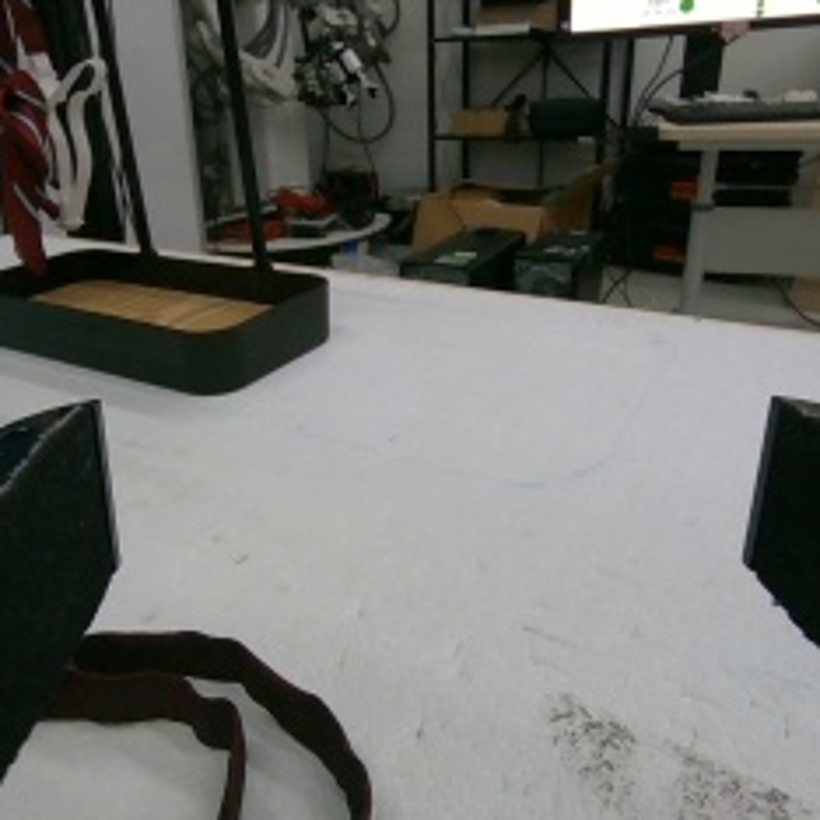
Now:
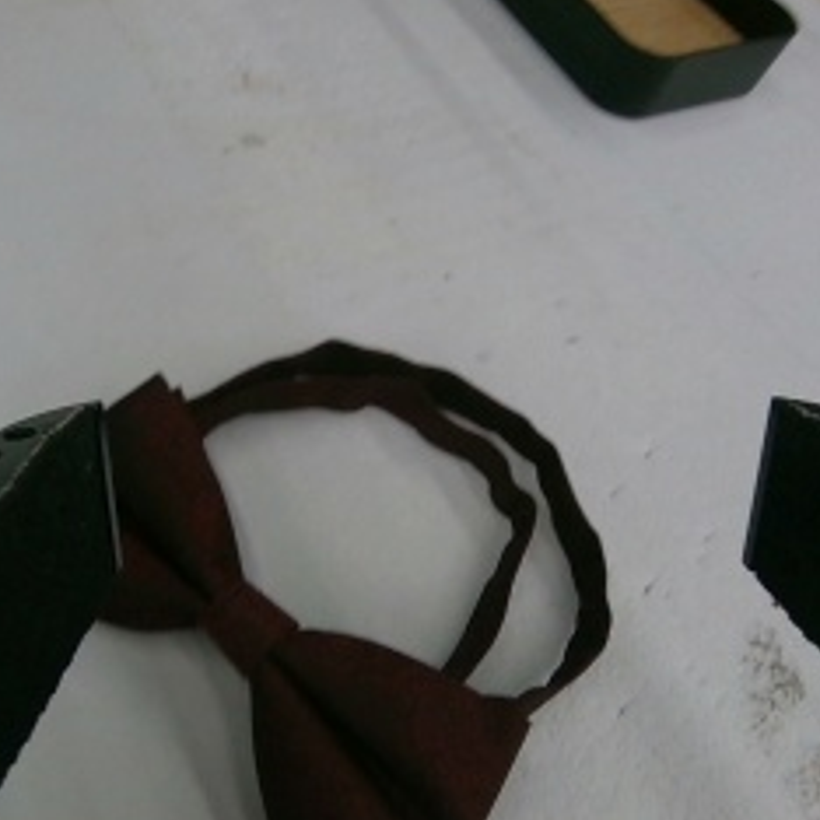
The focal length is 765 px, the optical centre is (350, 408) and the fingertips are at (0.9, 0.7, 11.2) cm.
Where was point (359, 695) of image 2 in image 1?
out of view
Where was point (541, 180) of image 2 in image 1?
[166, 460]
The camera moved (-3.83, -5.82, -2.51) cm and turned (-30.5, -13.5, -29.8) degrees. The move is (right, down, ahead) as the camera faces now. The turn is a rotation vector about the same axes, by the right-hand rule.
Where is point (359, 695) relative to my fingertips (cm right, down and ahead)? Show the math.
In image 1: out of view, so can't triangulate
Estimated depth ≈ 15.5 cm
Right of the camera = (x - centre x) · depth / focal length = (359 - 350) · 15.5 / 765 = 0.2 cm
Down from the camera = (y - centre y) · depth / focal length = (695 - 408) · 15.5 / 765 = 5.8 cm
Offset = (right, down, depth) - fingertips = (0.2, 5.8, 15.5) - (0.9, 0.7, 11.2) = (-0.7, 5.1, 4.3) cm
Between the fingers? no
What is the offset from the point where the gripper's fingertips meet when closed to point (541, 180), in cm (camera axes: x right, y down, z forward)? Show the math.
In image 1: (166, 460)
Lens distortion: small
Without the rotation = (166, 460) rotated by (30.5, 13.5, 29.8) degrees = (446, -18)
Disparity in y = -18 - 180 = -198 px
Pixels from centre = -18 - 408 = -426 px
Depth = (focal length · move down - pixels from centre · move ahead) / disparity = (765 · (-5.82) - (-426) · (-2.51)) / (-198) = (-4452.3 - 1069.26) / (-198) = -5521.56 / (-198) = 27.9 cm
Right of the camera = (x - centre x) · depth / focal length = (541 - 350) · 27.9 / 765 = 7.0 cm
Down from the camera = (y - centre y) · depth / focal length = (180 - 408) · 27.9 / 765 = -8.3 cm
Offset = (right, down, depth) - fingertips = (7.0, -8.3, 27.9) - (0.9, 0.7, 11.2) = (6.1, -9.0, 16.7) cm
Between the fingers? no
